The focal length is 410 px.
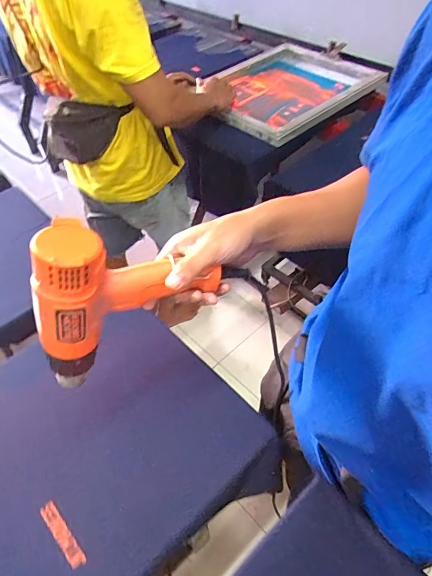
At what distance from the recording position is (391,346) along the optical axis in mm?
316

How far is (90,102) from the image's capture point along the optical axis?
100.8 cm

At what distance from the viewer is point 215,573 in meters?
1.26

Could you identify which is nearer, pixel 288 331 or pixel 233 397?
pixel 233 397

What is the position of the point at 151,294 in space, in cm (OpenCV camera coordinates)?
(-6.7, 0.7, 42.8)

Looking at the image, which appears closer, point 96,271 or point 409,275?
point 409,275

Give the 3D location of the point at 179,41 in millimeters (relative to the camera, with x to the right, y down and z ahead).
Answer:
(-155, -1047, 1738)

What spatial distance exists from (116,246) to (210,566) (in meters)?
1.08

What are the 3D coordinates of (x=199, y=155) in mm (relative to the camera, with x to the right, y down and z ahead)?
(-48, -390, 1208)

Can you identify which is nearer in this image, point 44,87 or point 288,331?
point 44,87

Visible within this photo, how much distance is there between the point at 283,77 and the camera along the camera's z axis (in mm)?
1462

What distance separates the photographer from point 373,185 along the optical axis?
1.134ft

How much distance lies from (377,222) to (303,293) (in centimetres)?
142.8

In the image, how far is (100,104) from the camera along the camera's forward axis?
101.8cm

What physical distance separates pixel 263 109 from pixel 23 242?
81.3 cm

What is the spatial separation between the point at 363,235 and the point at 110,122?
2.914ft

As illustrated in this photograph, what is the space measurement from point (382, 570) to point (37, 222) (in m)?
0.96

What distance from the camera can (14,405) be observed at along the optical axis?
66.7 cm

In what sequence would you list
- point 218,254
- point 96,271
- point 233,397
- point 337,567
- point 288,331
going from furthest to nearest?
point 288,331
point 233,397
point 337,567
point 218,254
point 96,271

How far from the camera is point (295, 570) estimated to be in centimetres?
50.6

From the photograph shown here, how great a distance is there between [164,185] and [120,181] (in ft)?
0.42

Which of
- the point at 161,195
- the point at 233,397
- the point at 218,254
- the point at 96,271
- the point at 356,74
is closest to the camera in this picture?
the point at 96,271

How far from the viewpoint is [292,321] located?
5.801 feet
